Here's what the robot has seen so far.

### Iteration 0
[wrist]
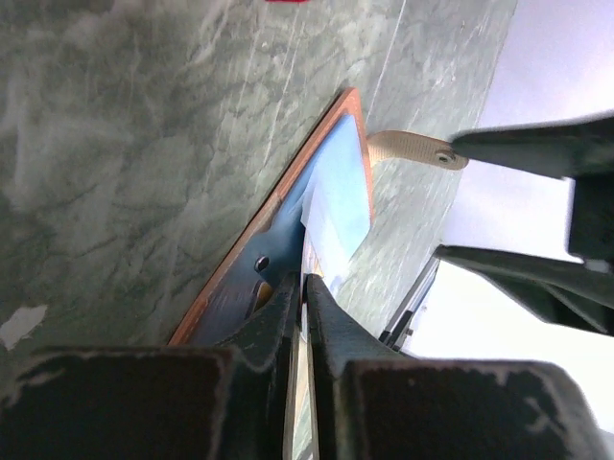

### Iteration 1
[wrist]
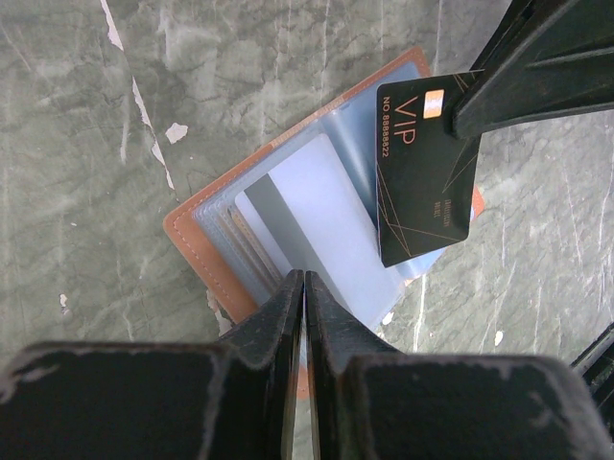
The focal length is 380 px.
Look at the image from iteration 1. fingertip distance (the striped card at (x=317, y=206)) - 3.2cm
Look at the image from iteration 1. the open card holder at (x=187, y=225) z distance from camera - 14.7cm
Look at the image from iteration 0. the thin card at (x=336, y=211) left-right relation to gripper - right
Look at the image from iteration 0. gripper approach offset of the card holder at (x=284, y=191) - 1.8cm
